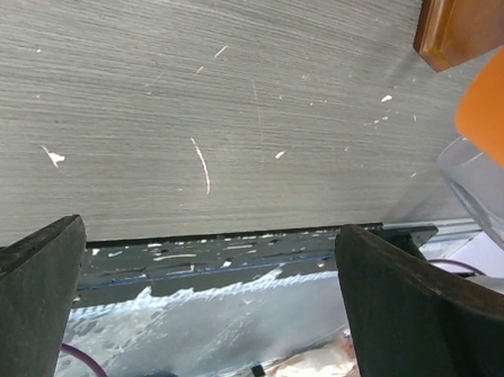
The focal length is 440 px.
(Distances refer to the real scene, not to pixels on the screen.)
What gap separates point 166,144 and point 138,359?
0.444 m

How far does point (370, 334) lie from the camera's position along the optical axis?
0.394 feet

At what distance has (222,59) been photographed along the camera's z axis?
0.281m

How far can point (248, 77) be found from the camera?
11.96 inches

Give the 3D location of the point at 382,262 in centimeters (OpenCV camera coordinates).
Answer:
(3.2, 1.8, 11.2)

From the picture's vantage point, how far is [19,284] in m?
0.096

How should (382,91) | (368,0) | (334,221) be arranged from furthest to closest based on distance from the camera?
(334,221) > (382,91) > (368,0)

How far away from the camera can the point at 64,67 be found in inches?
9.21

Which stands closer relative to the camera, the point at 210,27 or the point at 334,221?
the point at 210,27

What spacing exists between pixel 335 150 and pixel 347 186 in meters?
0.085

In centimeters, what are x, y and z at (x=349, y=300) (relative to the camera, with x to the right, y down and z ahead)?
(2.9, 3.4, 13.6)

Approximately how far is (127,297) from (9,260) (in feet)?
1.308

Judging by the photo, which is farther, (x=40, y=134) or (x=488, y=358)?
(x=40, y=134)

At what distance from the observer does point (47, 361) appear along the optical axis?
11.5 cm

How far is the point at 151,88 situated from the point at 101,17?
60 millimetres

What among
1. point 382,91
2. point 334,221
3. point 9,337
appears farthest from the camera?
point 334,221

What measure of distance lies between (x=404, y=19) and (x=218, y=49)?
0.147m

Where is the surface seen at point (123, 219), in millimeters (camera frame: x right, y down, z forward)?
(-109, 27, 368)

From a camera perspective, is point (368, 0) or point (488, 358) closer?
point (488, 358)

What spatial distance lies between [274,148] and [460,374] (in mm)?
310

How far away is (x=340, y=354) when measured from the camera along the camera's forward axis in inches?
43.37

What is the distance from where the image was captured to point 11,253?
0.101 metres

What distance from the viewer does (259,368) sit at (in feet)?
3.267
